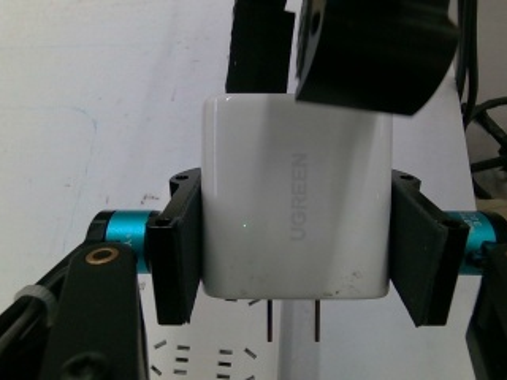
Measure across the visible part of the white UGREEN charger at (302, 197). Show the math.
Real size ≈ 4.1 cm
Edge pixels: (203, 197), (390, 197)
Size in pixels = 390 − 203 = 187 px
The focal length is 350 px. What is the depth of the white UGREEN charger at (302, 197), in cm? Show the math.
Depth = focal length × real size / size in pixels = 350 × 4.1 / 187 = 7.7 cm
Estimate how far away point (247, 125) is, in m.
0.07
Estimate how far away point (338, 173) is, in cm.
7.3
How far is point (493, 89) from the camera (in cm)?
101.2
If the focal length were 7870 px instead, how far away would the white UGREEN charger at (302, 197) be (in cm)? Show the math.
Depth = focal length × real size / size in pixels = 7870 × 4.1 / 187 = 172.6 cm
